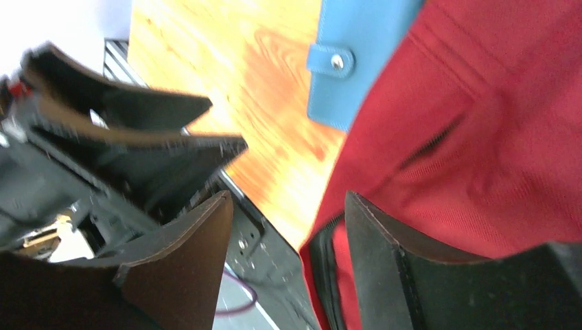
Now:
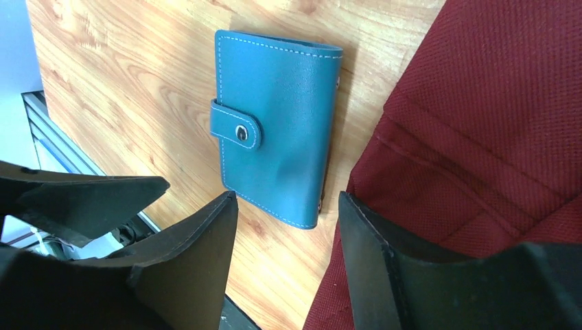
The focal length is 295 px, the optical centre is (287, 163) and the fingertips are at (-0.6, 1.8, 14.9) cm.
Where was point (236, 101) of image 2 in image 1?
[334, 37]
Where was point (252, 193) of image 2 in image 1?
[335, 116]
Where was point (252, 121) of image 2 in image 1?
[348, 52]
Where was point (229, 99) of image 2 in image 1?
[328, 37]
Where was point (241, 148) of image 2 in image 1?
[334, 78]
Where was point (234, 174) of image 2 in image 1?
[320, 102]
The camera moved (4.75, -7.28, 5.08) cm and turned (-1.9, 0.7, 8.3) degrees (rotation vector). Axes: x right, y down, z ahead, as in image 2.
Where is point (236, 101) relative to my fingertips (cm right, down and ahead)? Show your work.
Match in image 1: (334, 37)
Lens distortion: small
Corrected for the turn = (334, 37) rotated by (1.9, -0.7, -8.3) degrees = (311, 20)
Disparity in y = 20 - 101 = -81 px
Pixels from centre = 20 - 163 = -143 px
Depth = (focal length * move down - pixels from centre * move ahead) / disparity = (295 * (-7.28) - (-143) * 5.08) / (-81) = (-2147.6 - (-726.44)) / (-81) = -1421.16 / (-81) = 17.5 cm
Right of the camera = (x - centre x) * depth / focal length = (236 - 287) * 17.5 / 295 = -3.0 cm
Down from the camera = (y - centre y) * depth / focal length = (101 - 163) * 17.5 / 295 = -3.7 cm
Offset = (right, down, depth) - fingertips = (-3.0, -3.7, 17.5) - (-0.6, 1.8, 14.9) = (-2.4, -5.5, 2.6) cm
Between the fingers? no
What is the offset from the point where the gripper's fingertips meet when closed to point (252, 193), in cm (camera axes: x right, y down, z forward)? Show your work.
Match in image 1: (335, 116)
Lens distortion: small
Corrected for the turn = (335, 116) rotated by (1.9, -0.7, -8.3) degrees = (324, 100)
Disparity in y = 100 - 193 = -93 px
Pixels from centre = 100 - 163 = -63 px
Depth = (focal length * move down - pixels from centre * move ahead) / disparity = (295 * (-7.28) - (-63) * 5.08) / (-93) = (-2147.6 - (-320.04)) / (-93) = -1827.56 / (-93) = 19.7 cm
Right of the camera = (x - centre x) * depth / focal length = (252 - 287) * 19.7 / 295 = -2.3 cm
Down from the camera = (y - centre y) * depth / focal length = (193 - 163) * 19.7 / 295 = 2.0 cm
Offset = (right, down, depth) - fingertips = (-2.3, 2.0, 19.7) - (-0.6, 1.8, 14.9) = (-1.7, 0.2, 4.8) cm
Between the fingers? no
